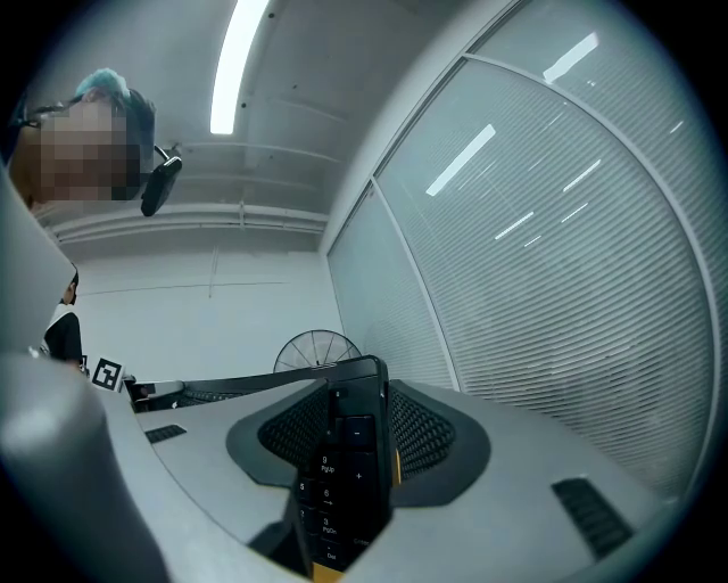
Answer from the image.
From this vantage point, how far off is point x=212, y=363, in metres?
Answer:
around 1.167 m
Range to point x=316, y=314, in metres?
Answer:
around 1.766 m
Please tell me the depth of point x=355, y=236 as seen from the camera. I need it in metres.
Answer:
around 1.497 m
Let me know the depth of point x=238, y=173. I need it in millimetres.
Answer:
around 1621 mm
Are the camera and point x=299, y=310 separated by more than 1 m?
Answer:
yes
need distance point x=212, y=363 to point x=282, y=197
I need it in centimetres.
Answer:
around 213.1 cm
